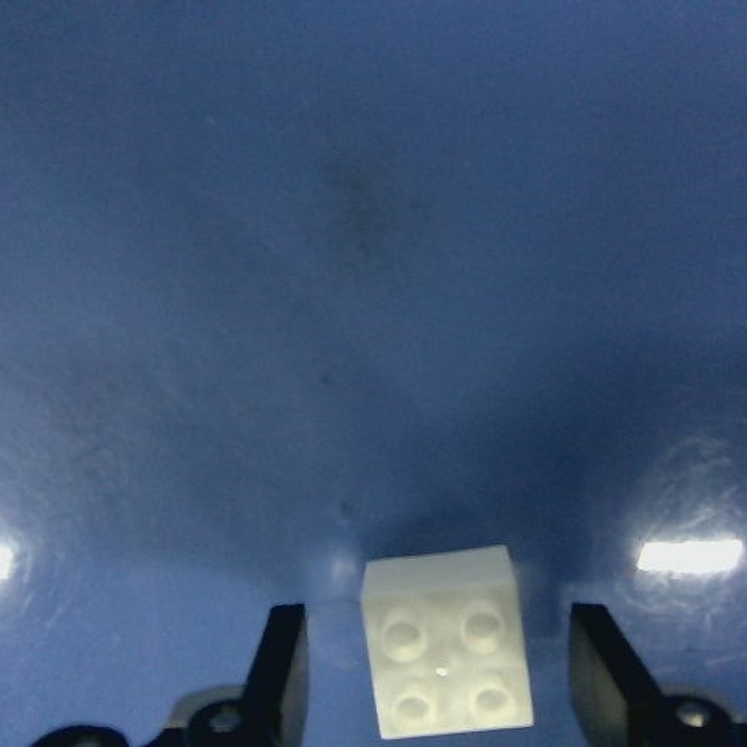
The block at (x=441, y=613) is at a depth of 15 centimetres.
The horizontal and vertical correction to target the block at (x=441, y=613) is 0 centimetres left and 1 centimetre up.
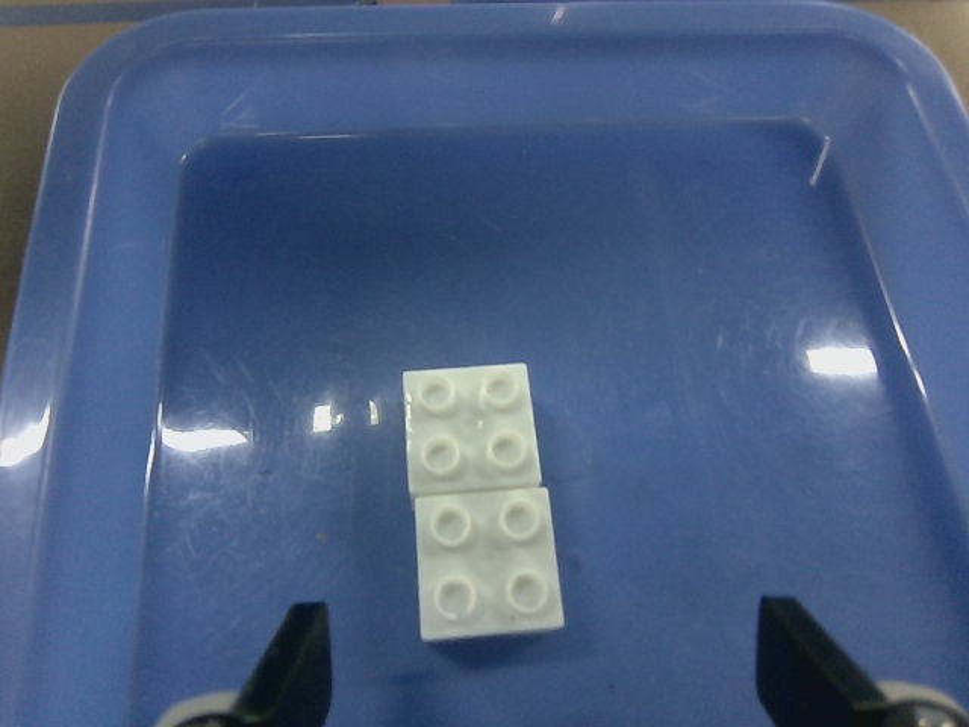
The block at (x=486, y=544) is at a depth of 16 centimetres.
